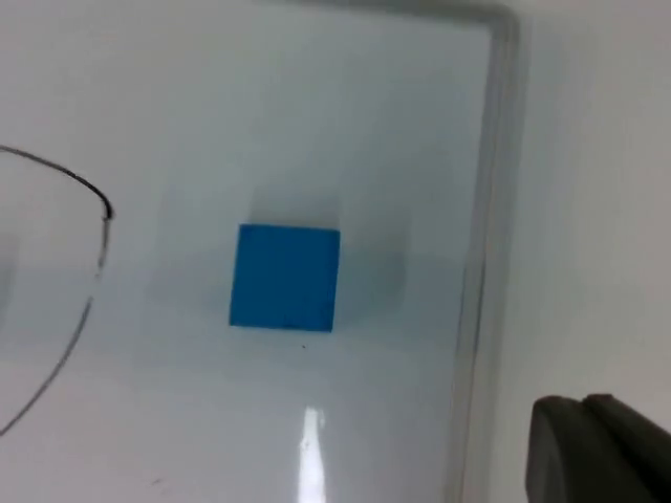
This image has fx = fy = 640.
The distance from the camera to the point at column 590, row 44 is 38.5 cm.
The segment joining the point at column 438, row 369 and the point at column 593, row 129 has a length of 16.8 cm.
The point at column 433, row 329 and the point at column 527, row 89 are 15.4 cm apart.
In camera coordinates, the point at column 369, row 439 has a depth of 33.9 cm.
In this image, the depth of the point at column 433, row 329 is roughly 34.9 cm.
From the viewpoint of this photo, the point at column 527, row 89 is 37.9 cm away.
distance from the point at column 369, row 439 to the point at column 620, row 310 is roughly 15.5 cm
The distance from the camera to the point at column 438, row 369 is 34.5 cm.
